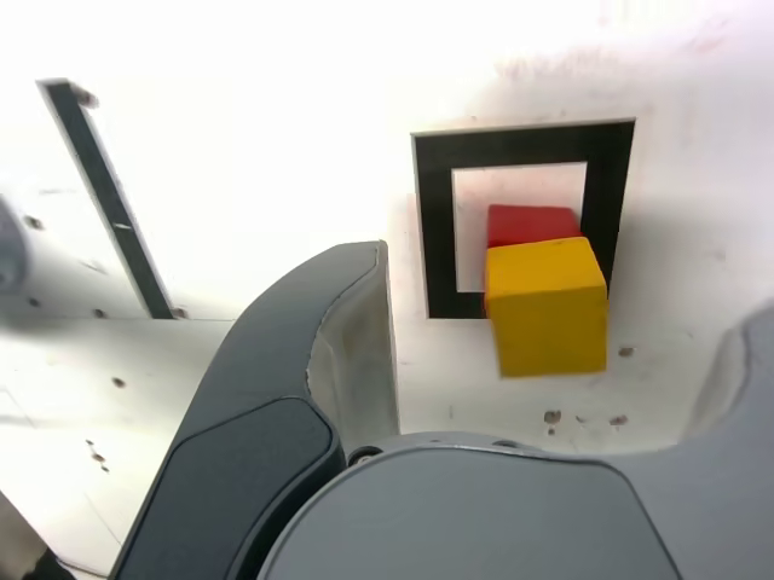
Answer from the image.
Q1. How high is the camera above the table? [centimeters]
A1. 22.6 centimeters.

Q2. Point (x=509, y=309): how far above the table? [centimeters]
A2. 7.4 centimeters.

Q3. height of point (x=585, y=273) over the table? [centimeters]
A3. 6.6 centimeters.

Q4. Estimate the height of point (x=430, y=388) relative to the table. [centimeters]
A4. 0.0 centimeters.

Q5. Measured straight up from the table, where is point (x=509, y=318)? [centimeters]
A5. 7.5 centimeters.

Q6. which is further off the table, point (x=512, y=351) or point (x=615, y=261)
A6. Point (x=512, y=351).

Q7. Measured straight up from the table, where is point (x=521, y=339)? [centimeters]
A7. 7.5 centimeters.

